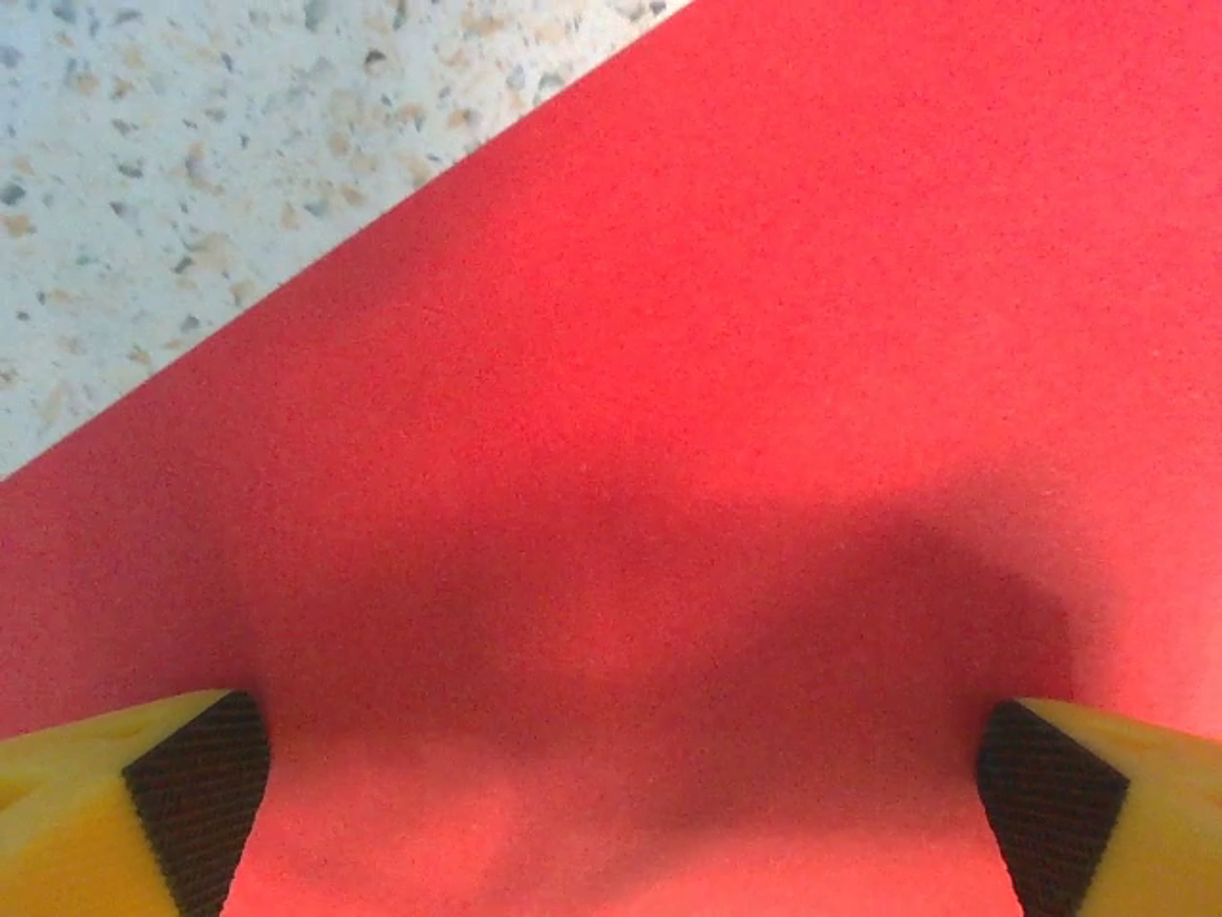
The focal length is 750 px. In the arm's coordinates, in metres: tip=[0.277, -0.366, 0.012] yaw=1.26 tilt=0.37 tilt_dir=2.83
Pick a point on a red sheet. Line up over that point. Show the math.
Red sheet: pixel (764, 344)
Spot straight below the gripper: (621, 728)
Offset right in the picture: about 0.017 m
Offset up in the picture: about 0.049 m
Picture right, in the arm's axes = (cos(yaw), sin(yaw)) = (cos(1.26), sin(1.26)) = (0.306, 0.952)
Picture up, in the arm's axes = (-sin(yaw), cos(yaw)) = (-0.952, 0.306)
Move = offset right * picture right + offset up * picture up = 0.017 * (0.306, 0.952) + 0.049 * (-0.952, 0.306) = (-0.041, 0.031) m
New position = tip + move = (0.277, -0.366) + (-0.041, 0.031) = (0.236, -0.335) m
Length of the move = sqrt((-0.041)^2 + 0.031^2) = 0.051 m
Already lined up (within 0.02 m)? 0.051 >= 0.02, so no
